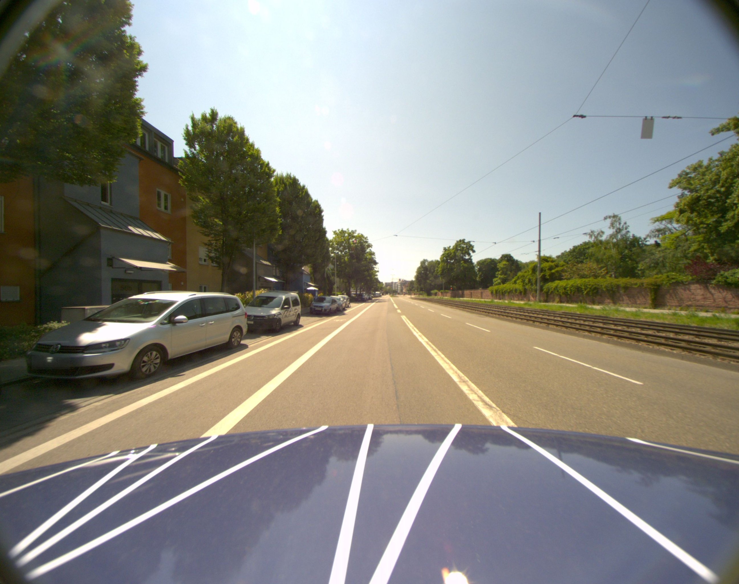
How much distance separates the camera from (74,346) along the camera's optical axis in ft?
14.9

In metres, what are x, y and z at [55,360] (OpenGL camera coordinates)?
(-5.28, -1.10, -4.35)

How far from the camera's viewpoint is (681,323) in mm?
11825

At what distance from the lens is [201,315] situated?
6750 mm

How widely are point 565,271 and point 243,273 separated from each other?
3461cm

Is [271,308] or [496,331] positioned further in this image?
[271,308]

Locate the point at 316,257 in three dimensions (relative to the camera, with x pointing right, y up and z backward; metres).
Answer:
(-5.82, 3.91, -27.45)

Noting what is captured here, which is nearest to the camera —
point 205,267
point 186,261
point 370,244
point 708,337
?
point 708,337

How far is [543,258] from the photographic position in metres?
34.8

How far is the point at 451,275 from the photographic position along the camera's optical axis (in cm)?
7275

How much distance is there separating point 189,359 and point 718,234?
29892 millimetres

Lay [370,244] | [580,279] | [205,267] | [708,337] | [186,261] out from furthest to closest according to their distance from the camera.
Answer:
[370,244] > [580,279] > [205,267] > [186,261] > [708,337]

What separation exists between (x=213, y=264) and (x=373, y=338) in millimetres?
16142

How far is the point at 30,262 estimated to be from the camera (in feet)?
31.1

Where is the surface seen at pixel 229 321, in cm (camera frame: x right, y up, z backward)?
(-422, -79, -778)

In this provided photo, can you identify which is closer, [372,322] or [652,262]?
[372,322]

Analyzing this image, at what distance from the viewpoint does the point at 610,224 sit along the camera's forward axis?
40.1 m

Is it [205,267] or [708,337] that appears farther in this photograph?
[205,267]

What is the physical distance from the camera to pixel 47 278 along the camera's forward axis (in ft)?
31.7

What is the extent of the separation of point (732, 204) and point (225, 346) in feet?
93.9

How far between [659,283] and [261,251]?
3409 cm

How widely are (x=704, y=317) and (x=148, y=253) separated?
25.0 meters

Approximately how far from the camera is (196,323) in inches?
256
